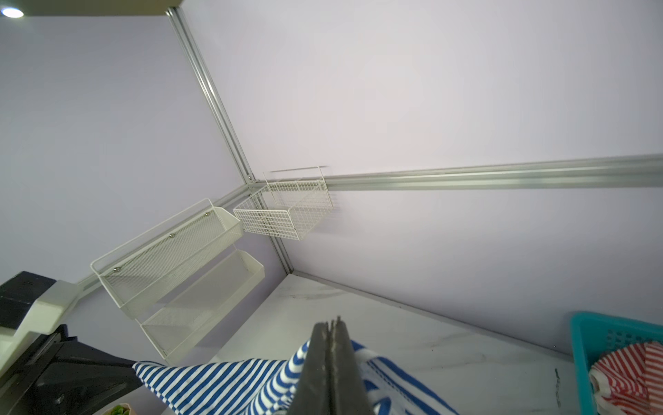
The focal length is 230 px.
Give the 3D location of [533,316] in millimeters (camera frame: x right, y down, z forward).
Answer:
(446, 229, 503)

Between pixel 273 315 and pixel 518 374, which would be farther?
pixel 273 315

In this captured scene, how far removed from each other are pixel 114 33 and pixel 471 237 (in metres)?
0.99

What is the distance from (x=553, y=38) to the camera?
0.31 meters

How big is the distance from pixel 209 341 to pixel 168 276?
33.4 cm

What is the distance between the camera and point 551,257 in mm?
426

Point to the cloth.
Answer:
(230, 380)

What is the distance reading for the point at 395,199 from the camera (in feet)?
1.84

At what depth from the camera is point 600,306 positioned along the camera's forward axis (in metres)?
0.42

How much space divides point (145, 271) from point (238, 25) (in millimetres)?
664

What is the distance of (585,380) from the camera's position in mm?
360

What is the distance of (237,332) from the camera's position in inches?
32.27

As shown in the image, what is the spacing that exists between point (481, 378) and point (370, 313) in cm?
29.9

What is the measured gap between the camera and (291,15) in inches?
19.68

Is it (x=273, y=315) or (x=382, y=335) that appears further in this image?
(x=273, y=315)

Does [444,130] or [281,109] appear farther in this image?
[281,109]

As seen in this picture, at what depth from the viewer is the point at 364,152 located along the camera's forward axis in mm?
549

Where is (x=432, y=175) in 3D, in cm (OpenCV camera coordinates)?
(20.9, -5.1, 46.3)
